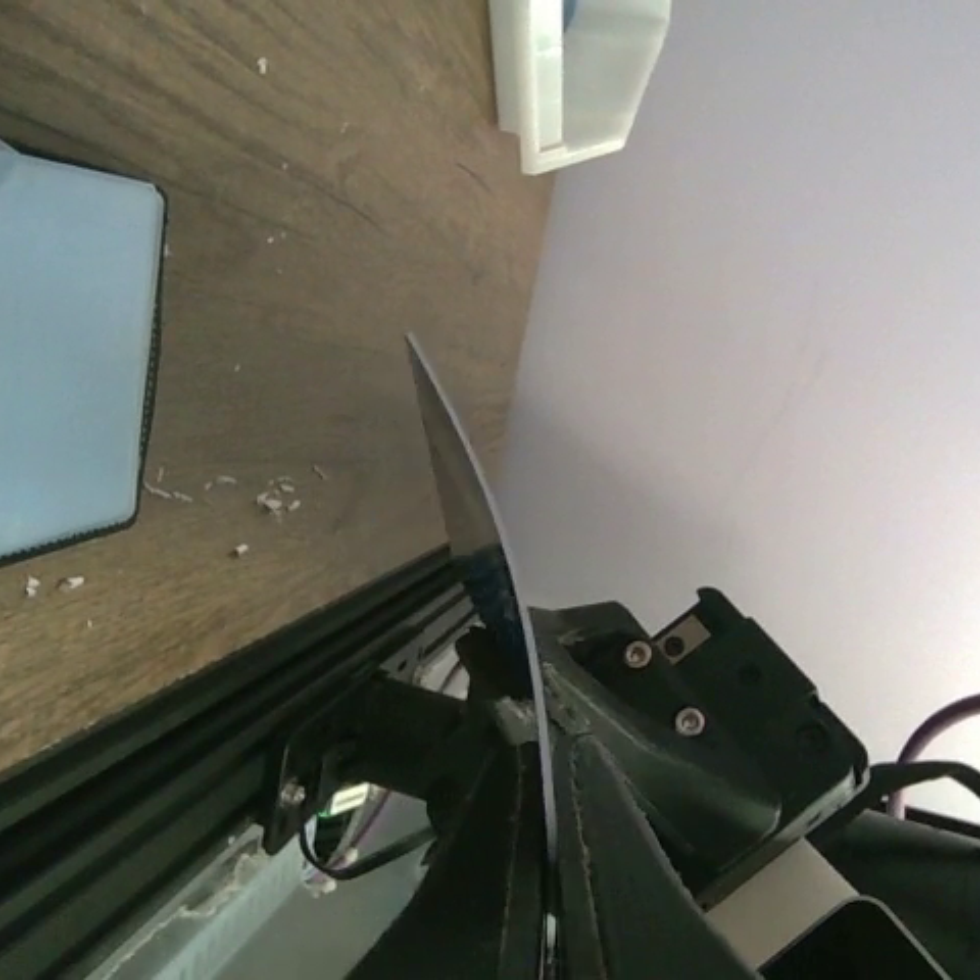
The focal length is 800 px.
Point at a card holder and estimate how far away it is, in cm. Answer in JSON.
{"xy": [5, 368], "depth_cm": 18.6}
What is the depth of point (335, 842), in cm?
51.0
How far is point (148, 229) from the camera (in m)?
0.22
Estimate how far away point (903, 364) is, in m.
0.69
